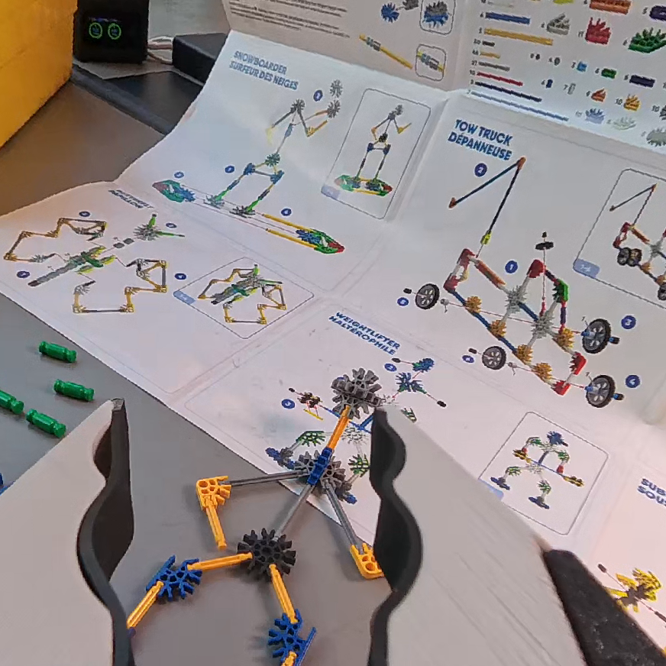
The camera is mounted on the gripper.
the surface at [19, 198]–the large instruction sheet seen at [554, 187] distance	32.4 cm.
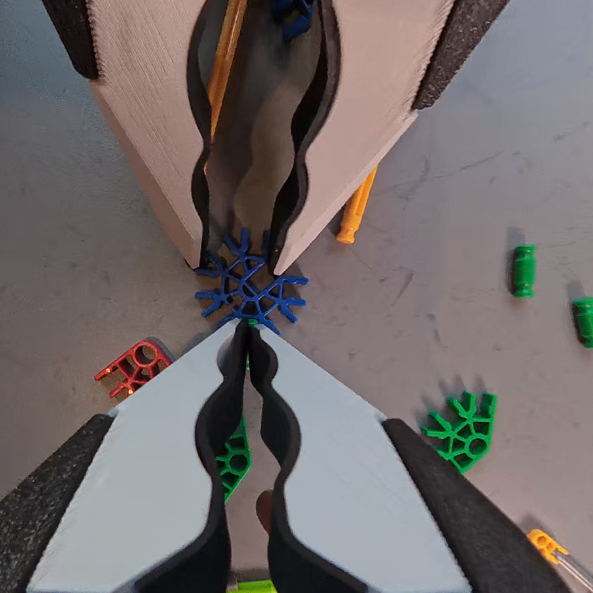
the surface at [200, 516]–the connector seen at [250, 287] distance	9.7 cm.
